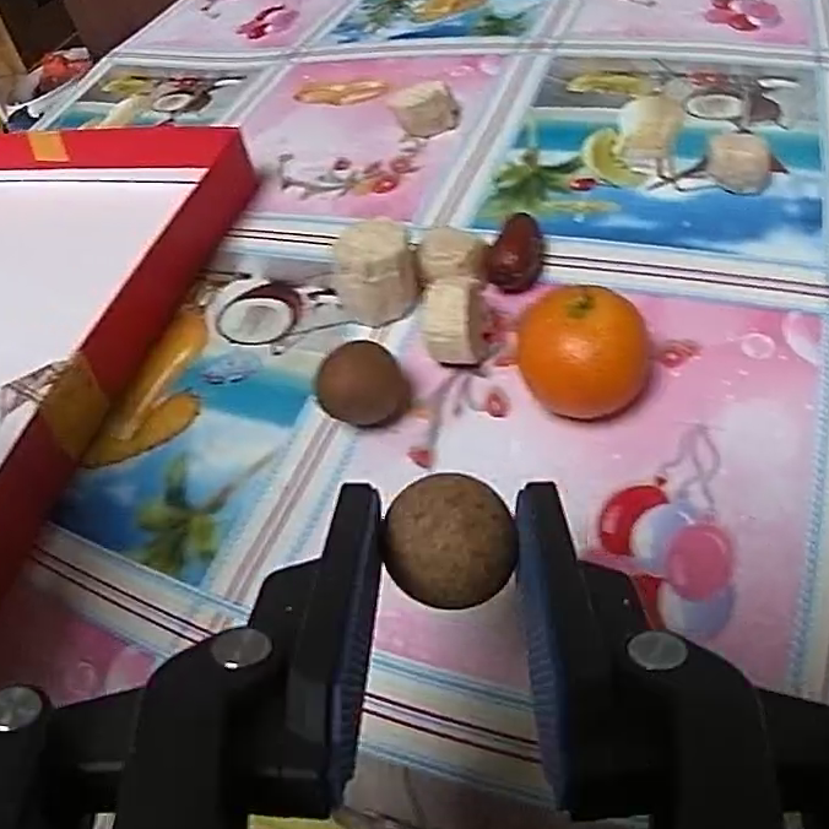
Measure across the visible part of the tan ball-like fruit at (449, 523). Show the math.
Physical span ≈ 2.2 cm
Endpoints: (449, 472), (449, 610)
Span in the image = 610 - 472 = 138 px
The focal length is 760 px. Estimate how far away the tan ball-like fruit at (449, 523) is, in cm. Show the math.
Depth = focal length × physical span / span in the image = 760 × 2.2 / 138 = 12.1 cm
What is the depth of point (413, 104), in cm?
30.4
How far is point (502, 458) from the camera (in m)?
0.20
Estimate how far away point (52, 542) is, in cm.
20.2
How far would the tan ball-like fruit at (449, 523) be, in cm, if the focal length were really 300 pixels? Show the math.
Depth = focal length × physical span / span in the image = 300 × 2.2 / 138 = 4.8 cm
